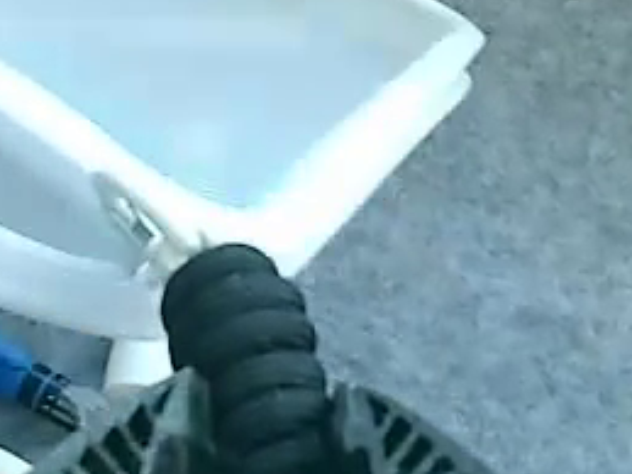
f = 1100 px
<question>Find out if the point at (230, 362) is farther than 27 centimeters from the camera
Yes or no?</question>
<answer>No.</answer>
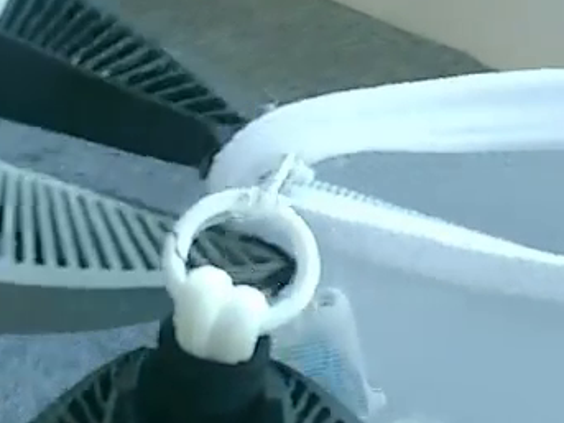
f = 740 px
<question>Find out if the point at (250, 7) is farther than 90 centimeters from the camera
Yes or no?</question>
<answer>No.</answer>
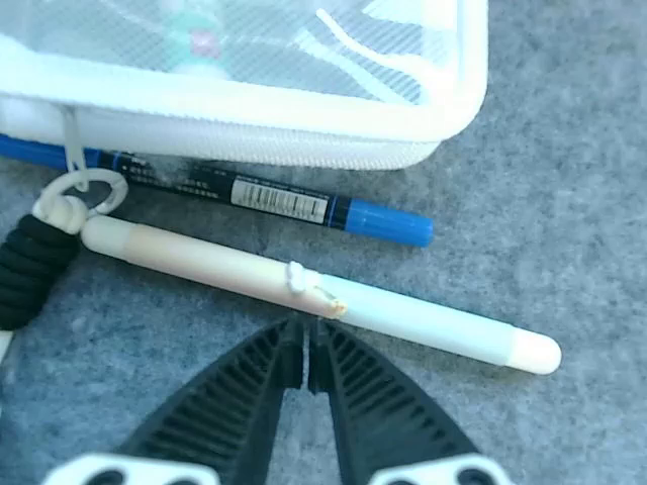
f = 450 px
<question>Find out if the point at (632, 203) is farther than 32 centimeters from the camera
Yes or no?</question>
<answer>No.</answer>
